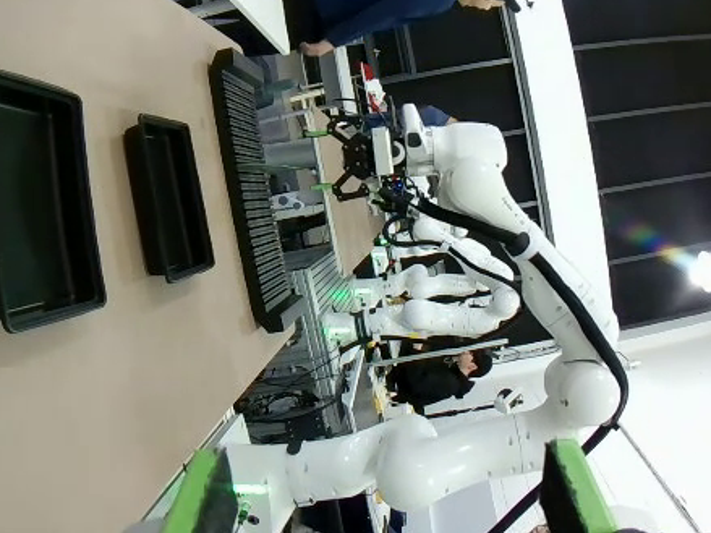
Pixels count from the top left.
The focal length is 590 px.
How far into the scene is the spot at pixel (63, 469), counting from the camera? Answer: Approximately 0.41 metres
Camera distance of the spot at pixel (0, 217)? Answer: Approximately 0.39 metres
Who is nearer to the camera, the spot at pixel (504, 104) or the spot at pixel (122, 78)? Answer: The spot at pixel (122, 78)
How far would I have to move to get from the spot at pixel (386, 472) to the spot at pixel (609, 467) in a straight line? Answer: Approximately 3.58 metres
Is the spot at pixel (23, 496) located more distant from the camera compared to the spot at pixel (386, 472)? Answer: No
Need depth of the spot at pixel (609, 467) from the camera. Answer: Approximately 3.83 metres
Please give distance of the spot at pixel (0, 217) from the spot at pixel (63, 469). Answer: Approximately 0.20 metres
